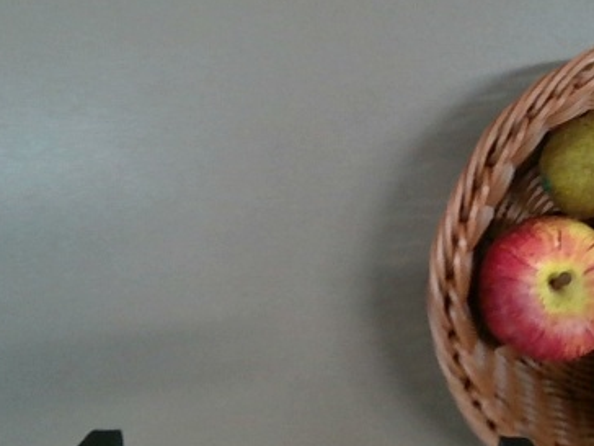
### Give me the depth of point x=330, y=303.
Around 36.6 centimetres

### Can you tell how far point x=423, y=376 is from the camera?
Around 36.7 centimetres

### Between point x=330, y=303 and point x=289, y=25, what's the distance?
Around 15.7 centimetres

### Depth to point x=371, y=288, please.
Around 36.3 centimetres

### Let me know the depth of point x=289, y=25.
Around 35.0 centimetres

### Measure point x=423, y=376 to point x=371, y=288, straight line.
Around 6.2 centimetres

